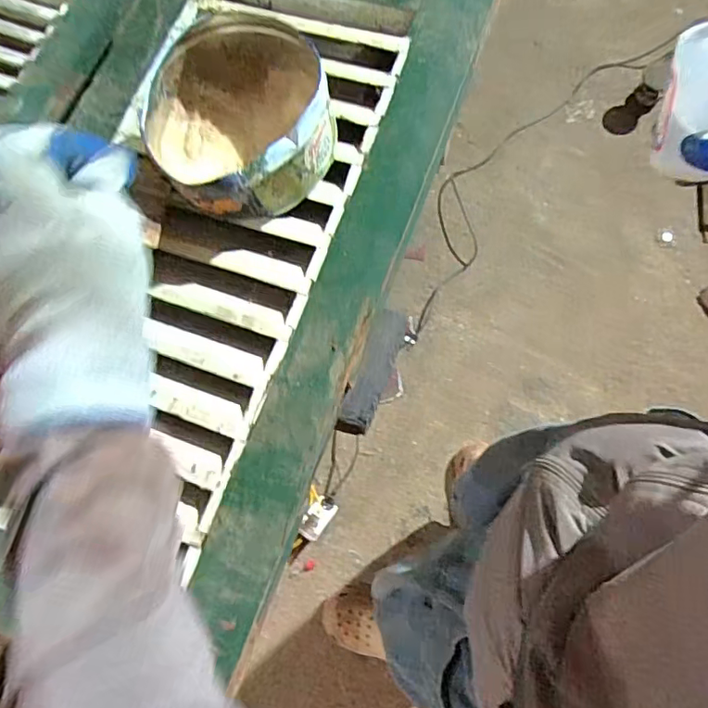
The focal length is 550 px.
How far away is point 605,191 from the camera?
1.443 meters

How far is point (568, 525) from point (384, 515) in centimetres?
92.9

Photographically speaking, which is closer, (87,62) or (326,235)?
(326,235)

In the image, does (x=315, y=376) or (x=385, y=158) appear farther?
(x=385, y=158)

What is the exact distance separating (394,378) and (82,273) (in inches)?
44.42

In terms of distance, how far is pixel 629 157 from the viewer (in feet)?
4.790

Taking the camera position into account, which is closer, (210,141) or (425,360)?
(210,141)

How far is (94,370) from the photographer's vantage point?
0.687 ft

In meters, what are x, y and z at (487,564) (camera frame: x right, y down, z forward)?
(0.103, 0.161, 0.418)

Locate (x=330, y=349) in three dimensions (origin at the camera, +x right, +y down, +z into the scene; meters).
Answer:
(-0.018, -0.003, 0.415)

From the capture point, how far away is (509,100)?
1.466 metres

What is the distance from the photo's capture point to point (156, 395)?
41.8cm

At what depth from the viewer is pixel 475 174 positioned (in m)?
1.452

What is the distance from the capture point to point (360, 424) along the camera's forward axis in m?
0.652

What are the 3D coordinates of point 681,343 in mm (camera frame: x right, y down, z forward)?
(809, -26, 1342)

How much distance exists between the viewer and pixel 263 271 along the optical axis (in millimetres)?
443

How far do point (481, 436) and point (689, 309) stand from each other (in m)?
0.624

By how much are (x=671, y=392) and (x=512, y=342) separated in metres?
0.391

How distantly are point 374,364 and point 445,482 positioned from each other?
2.349 feet

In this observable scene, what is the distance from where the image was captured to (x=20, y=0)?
780 mm

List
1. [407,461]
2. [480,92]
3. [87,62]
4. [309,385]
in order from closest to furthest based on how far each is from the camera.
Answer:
[309,385] < [87,62] < [407,461] < [480,92]

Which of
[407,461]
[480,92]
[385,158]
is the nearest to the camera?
[385,158]

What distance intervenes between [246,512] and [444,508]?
3.104ft
